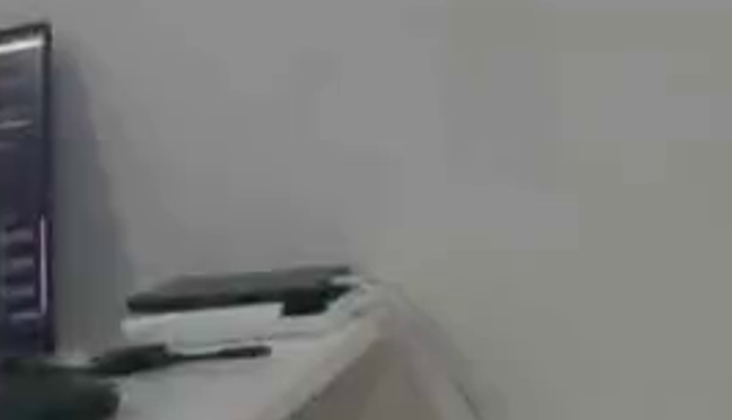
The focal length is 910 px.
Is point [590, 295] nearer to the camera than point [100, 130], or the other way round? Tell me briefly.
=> Between point [100, 130] and point [590, 295], the one more in the foreground is point [590, 295].
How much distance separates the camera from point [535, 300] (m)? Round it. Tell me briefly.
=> From the lens, point [535, 300] is about 0.64 meters away.
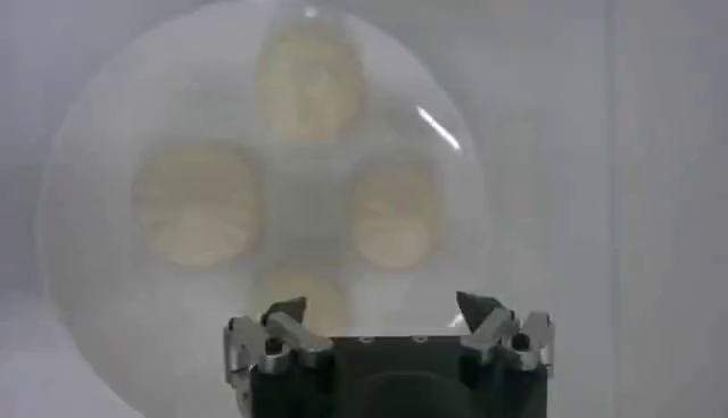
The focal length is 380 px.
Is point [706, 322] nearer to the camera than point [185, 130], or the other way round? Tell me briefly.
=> Between point [185, 130] and point [706, 322], the one more in the foreground is point [185, 130].
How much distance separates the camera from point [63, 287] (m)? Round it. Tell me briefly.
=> From the lens, point [63, 287] is about 0.23 meters away.
